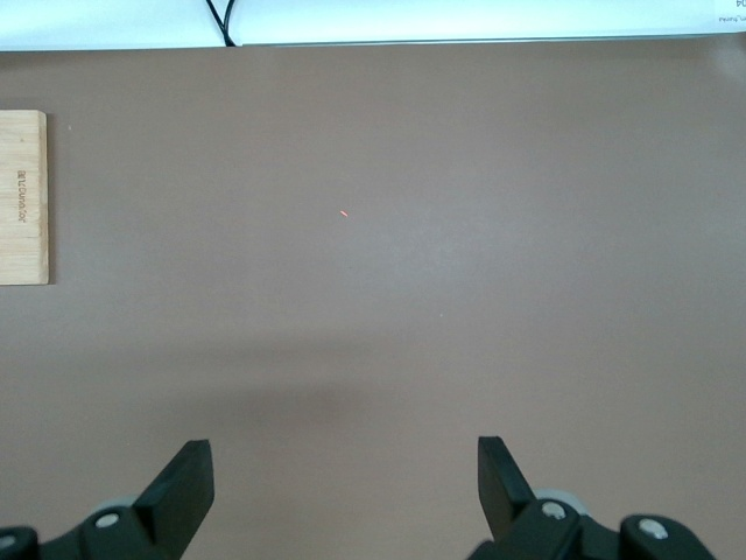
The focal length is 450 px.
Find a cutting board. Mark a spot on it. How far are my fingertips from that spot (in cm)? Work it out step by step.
Where the fingertips would meet: at (346, 446), depth ≈ 16.4 cm
Cutting board: at (25, 236), depth ≈ 60.6 cm
Ahead = object depth − fingertip depth = 60.6 − 16.4 = 44.2 cm
Right of the fingertips ≈ -46.6 cm
Down from the fingertips ≈ -12.2 cm
Distance = √(ahead² + right² + down²) = √(44.2² + (-46.6)² + (-12.2)²) = 65.4 cm
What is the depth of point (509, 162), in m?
0.630
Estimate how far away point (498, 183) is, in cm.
63.0
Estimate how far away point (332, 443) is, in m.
0.626
